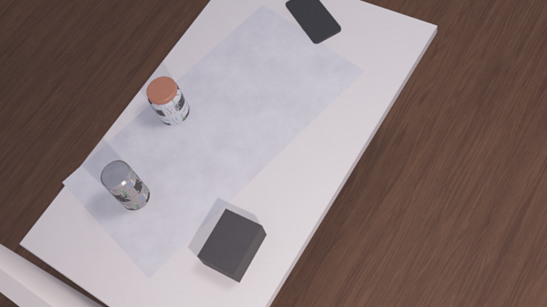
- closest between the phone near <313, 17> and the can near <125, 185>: The can
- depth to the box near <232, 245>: 1.19 m
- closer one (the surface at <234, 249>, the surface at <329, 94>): The surface at <234, 249>
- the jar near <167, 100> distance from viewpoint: 1.33 m
